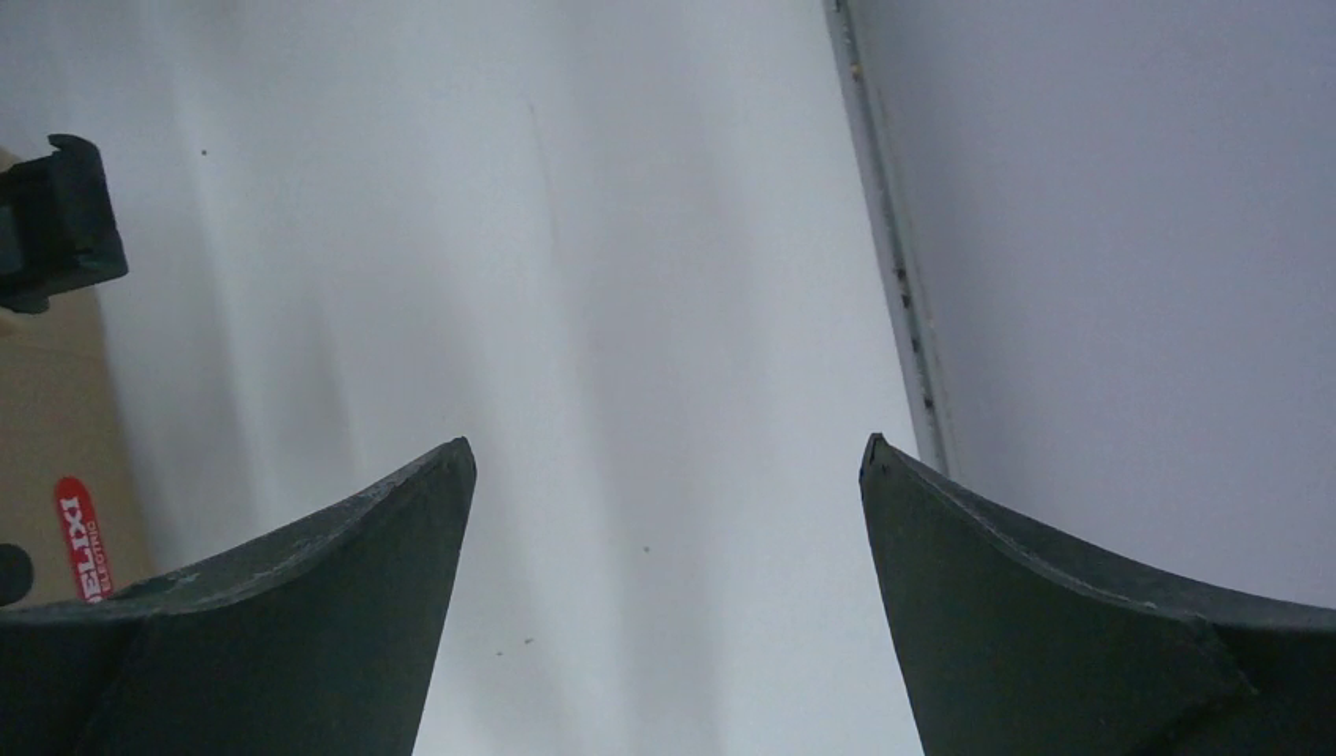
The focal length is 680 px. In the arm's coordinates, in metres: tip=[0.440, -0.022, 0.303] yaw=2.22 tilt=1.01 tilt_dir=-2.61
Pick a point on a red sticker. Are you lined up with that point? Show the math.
Red sticker: pixel (76, 512)
Spot straight below the gripper: (586, 450)
Offset right in the image ≈ -0.242 m
Offset up in the image ≈ -0.029 m
Image right, in the arm's axes = (cos(yaw), sin(yaw)) = (cos(2.22), sin(2.22)) = (-0.605, 0.797)
Image up, in the arm's axes = (-sin(yaw), cos(yaw)) = (-0.797, -0.605)
Move = offset right × image right + offset up × image up = -0.242 × (-0.605, 0.797) + (-0.029) × (-0.797, -0.605) = (0.170, -0.175) m
New position = tip + move = (0.440, -0.022) + (0.170, -0.175) = (0.610, -0.197) m
Length of the move = √(0.170² + (-0.175)²) = 0.244 m
Lined up (within 0.02 m)? 0.244 ≥ 0.02, so no
